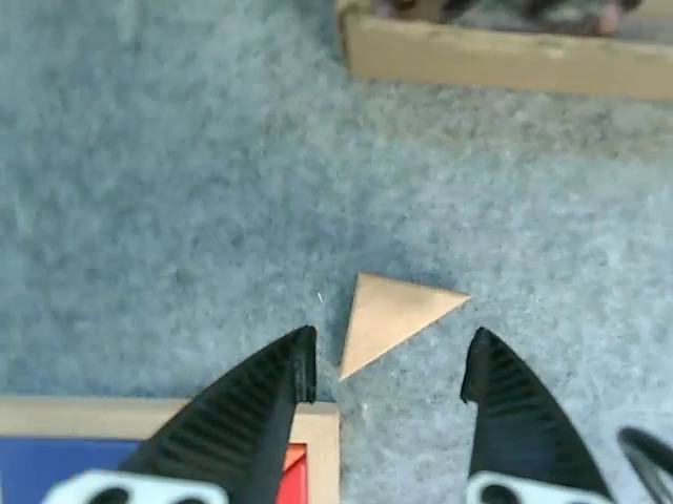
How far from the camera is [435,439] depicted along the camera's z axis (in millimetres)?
156

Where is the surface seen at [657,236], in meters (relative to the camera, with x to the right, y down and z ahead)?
(0.095, -0.005, 0.147)

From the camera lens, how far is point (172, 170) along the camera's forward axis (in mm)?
151

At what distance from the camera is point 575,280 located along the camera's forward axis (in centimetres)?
14.9

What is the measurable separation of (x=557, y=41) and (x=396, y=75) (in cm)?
4.9

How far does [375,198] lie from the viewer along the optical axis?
14.9 centimetres

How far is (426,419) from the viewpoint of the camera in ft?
0.510

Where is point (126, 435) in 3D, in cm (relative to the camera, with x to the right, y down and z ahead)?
(-7.0, 5.8, 15.1)

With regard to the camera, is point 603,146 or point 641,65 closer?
point 641,65

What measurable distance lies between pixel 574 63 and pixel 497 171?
0.140 feet

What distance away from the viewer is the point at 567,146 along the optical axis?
0.145 meters

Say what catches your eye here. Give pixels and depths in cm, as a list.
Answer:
- tray (325, 452): 14.9 cm

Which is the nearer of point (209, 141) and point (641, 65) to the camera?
point (641, 65)

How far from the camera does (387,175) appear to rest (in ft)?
0.487

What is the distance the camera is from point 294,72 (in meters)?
0.147

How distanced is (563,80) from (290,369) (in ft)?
0.333

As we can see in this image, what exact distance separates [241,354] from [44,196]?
81mm
